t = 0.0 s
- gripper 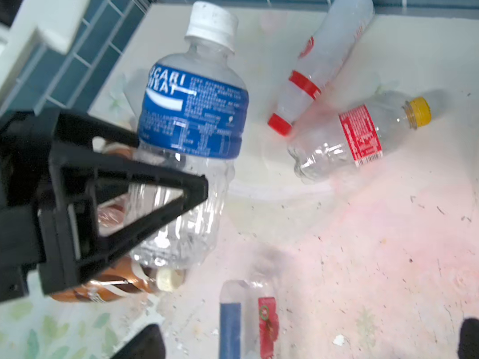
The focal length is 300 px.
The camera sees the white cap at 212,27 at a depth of 20.8 centimetres.
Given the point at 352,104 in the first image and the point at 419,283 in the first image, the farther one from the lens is the point at 352,104 in the first image.
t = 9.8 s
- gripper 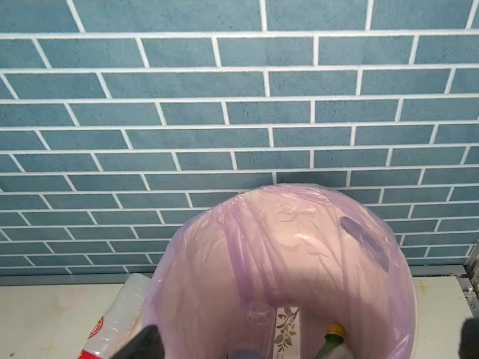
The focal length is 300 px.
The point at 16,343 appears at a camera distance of 66.1 centimetres.
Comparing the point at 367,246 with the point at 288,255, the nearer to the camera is the point at 367,246.
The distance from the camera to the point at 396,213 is 52.3 centimetres.
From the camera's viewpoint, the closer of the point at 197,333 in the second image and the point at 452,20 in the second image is the point at 452,20 in the second image.
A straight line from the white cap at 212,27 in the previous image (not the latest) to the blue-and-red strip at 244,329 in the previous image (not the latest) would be 26.9 centimetres long.
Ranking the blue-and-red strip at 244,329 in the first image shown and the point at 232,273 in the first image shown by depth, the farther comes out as the point at 232,273 in the first image shown.
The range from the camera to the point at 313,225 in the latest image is 42.5 centimetres.
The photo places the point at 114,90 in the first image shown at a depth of 63.9 centimetres.
